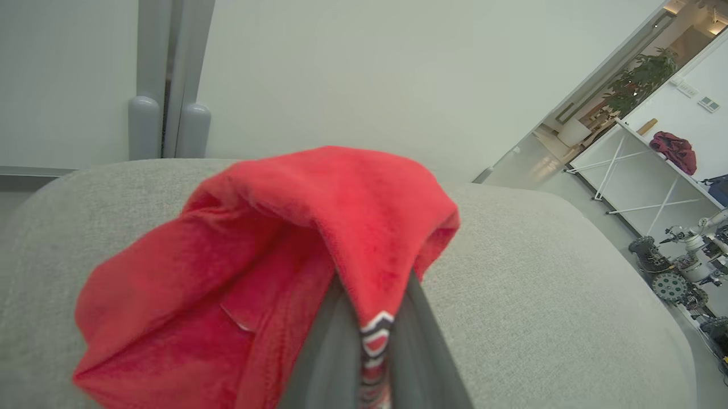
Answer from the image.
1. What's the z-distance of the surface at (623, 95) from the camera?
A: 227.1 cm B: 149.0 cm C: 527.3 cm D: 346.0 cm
D
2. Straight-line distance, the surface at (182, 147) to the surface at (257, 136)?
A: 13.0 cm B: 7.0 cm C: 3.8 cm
A
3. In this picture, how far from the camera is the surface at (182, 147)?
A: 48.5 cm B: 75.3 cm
A
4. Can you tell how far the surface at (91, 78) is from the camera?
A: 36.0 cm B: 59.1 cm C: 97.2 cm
A
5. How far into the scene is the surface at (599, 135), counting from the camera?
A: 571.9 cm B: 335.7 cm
B
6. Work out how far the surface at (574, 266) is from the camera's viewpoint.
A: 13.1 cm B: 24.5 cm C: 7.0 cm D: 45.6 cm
D
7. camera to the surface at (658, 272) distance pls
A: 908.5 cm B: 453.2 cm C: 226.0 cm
C
